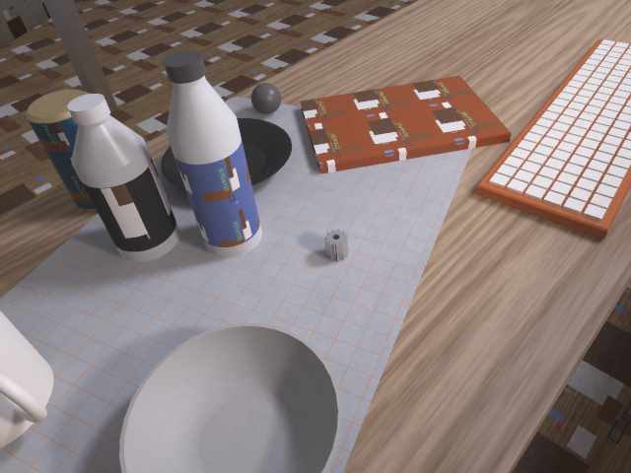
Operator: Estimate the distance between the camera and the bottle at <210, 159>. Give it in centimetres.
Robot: roughly 39.2 cm
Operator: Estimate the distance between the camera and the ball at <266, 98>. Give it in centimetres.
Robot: roughly 64.2 cm
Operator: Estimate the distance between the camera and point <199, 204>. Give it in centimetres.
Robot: roughly 42.9 cm
